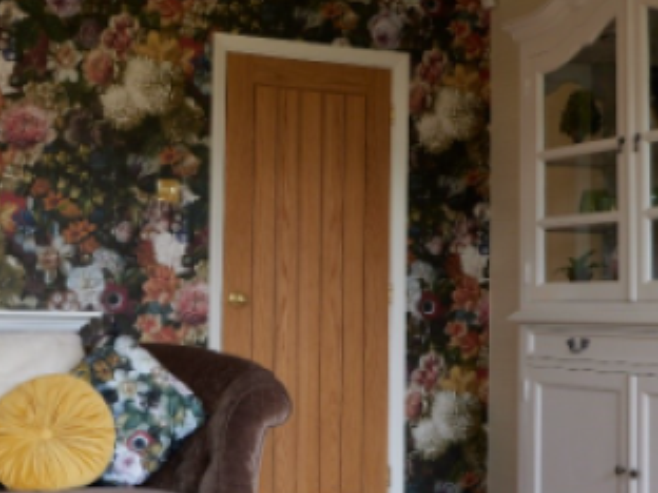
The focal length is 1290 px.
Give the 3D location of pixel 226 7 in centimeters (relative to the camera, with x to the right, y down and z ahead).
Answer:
(-39, -90, 485)

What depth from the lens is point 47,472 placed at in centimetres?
348

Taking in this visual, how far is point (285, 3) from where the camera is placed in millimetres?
4963

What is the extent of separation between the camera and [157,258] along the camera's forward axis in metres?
4.65

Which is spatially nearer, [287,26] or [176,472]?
[176,472]

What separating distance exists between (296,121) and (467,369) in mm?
1225

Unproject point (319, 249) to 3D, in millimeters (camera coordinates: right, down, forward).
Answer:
(-41, 12, 5003)

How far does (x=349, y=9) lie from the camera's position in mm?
5094

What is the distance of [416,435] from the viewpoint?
5161 mm

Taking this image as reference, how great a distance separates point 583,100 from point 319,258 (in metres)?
1.25

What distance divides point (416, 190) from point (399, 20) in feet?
2.23

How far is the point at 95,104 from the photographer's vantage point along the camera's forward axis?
4.57 meters

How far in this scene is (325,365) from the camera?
5001 mm

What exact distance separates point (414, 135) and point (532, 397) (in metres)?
1.26

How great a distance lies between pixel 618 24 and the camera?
4.08 m

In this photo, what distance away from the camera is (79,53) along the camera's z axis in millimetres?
4548

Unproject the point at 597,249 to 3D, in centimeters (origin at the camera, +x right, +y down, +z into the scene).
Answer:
(83, 1, 415)

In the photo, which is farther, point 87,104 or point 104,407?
point 87,104

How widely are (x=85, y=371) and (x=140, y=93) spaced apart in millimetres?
1279

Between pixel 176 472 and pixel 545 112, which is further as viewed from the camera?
pixel 545 112

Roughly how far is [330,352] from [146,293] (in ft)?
2.62
